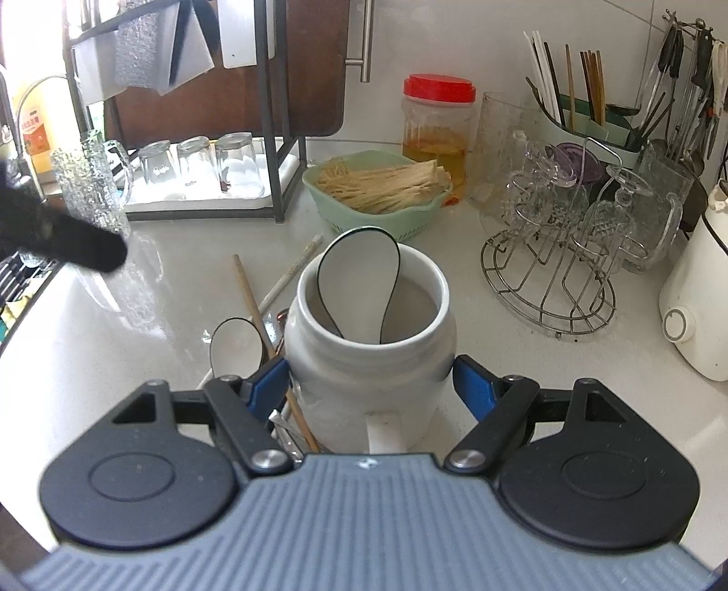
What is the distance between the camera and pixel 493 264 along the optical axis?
35.1 centimetres

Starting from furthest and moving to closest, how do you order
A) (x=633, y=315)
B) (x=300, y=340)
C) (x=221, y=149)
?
1. (x=221, y=149)
2. (x=633, y=315)
3. (x=300, y=340)

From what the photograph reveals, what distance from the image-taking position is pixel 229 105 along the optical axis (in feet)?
1.257

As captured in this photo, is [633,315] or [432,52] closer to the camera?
[633,315]

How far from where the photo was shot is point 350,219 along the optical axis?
0.315 m

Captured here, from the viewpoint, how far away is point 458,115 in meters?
0.363

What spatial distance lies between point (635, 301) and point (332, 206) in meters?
0.373

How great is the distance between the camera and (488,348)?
0.270m

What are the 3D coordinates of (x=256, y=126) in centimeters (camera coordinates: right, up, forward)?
(-15.0, 20.5, 39.9)

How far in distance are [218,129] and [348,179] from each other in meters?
0.217

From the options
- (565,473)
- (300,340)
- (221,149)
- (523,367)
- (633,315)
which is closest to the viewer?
(565,473)

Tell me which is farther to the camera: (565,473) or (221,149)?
(221,149)

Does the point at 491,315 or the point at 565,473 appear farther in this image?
the point at 491,315

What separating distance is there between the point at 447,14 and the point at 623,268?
415 millimetres

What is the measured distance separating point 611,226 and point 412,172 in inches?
8.81

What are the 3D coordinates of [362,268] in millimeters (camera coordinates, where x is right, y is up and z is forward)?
(-3, 4, 141)

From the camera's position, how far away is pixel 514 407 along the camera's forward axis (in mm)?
75

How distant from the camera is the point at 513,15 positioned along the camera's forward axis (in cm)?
32.1

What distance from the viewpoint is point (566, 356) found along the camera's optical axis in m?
0.262

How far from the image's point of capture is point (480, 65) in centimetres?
38.1

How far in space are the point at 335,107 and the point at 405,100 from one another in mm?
87

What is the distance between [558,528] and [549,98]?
42.9 cm

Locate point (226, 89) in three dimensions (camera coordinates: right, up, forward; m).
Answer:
(-0.190, 0.255, 0.369)
